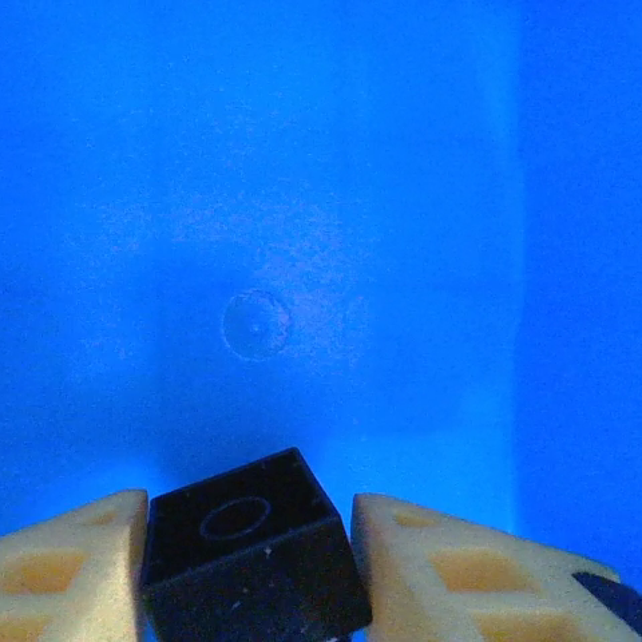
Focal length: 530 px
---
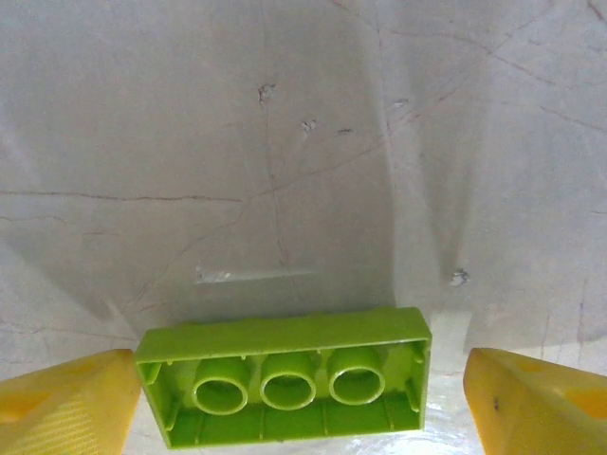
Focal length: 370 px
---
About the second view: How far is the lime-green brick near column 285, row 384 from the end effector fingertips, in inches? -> Approximately 0.2 in.
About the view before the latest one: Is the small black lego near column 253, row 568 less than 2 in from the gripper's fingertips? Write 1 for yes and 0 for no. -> 1
